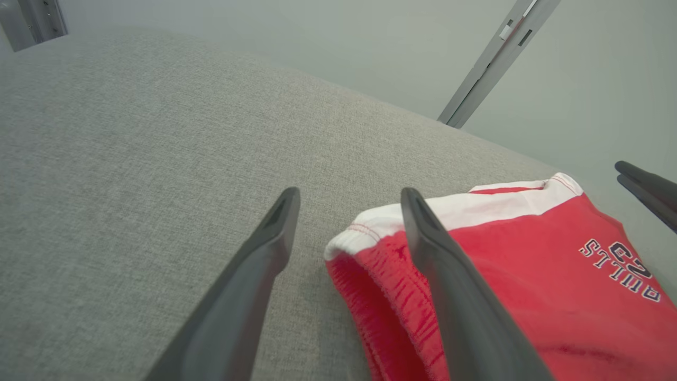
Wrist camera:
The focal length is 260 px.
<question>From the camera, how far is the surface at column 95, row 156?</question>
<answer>Approx. 6.2 inches</answer>
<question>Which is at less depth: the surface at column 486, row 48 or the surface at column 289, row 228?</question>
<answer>The surface at column 289, row 228</answer>
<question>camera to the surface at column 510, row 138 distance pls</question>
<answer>Approx. 27.0 inches</answer>
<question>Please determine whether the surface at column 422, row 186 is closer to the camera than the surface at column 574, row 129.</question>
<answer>Yes</answer>
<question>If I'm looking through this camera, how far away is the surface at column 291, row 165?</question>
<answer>Approx. 7.9 inches</answer>
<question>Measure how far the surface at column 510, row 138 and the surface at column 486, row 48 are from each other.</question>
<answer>Approx. 10.3 inches</answer>
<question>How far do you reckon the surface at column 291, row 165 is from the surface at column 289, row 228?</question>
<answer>Approx. 4.7 inches</answer>
